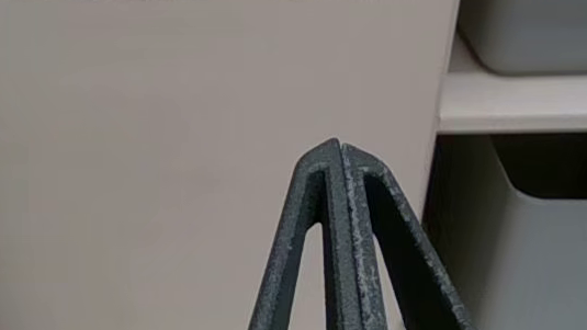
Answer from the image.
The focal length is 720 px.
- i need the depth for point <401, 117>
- The depth is 22.8 in.
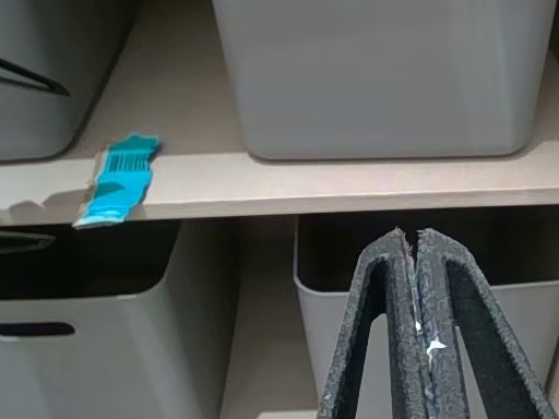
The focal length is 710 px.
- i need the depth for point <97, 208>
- The depth is 22.4 in.
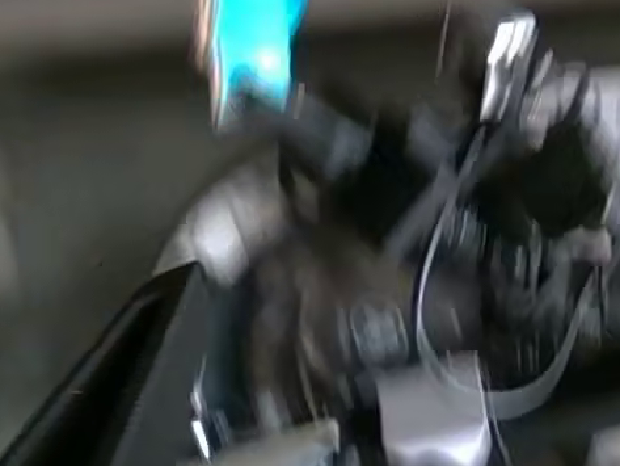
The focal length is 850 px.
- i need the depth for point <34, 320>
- The depth is 39.7 in.
